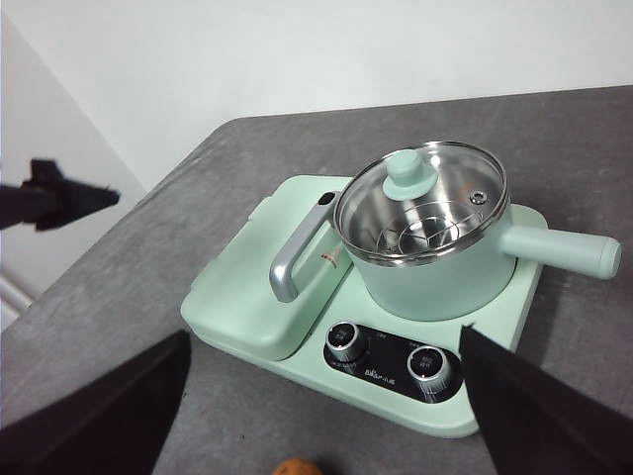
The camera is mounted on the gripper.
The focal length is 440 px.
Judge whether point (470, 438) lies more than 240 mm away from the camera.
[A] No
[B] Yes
B
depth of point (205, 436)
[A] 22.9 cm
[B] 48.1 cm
B
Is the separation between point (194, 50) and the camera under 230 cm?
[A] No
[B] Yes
B
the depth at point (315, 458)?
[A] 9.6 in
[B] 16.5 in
B
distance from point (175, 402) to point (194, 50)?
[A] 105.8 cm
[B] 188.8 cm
A
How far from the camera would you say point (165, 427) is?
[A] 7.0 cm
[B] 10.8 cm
B
